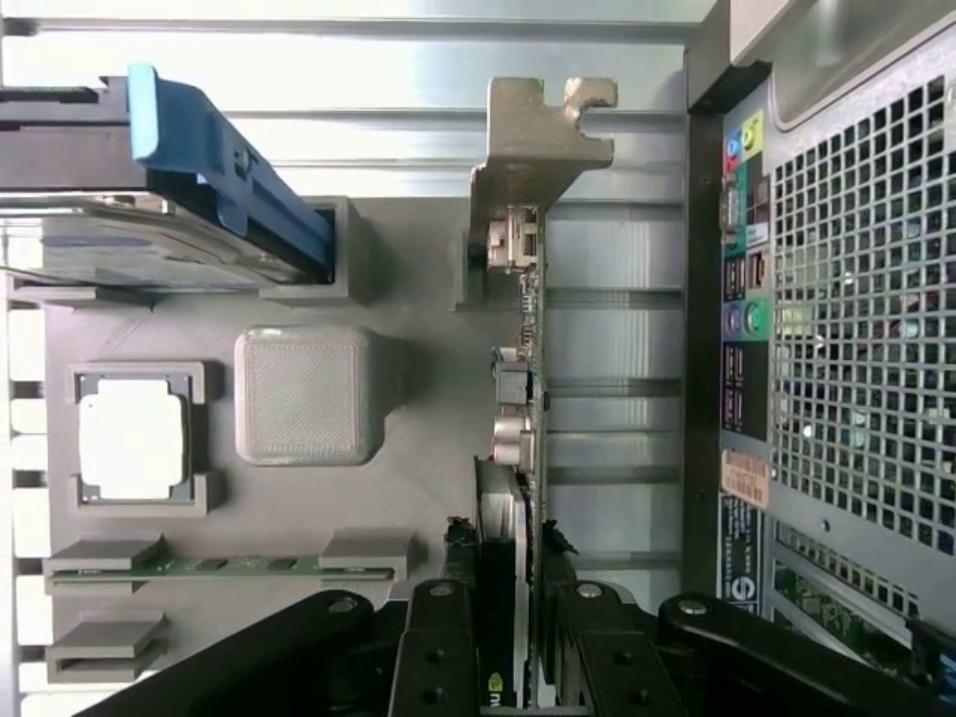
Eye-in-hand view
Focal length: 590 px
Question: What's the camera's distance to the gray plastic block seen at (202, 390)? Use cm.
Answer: It's roughly 24.1 centimetres from the lens.

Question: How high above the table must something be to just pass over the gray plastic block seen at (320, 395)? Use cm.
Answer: Its top is 14.6 centimetres up.

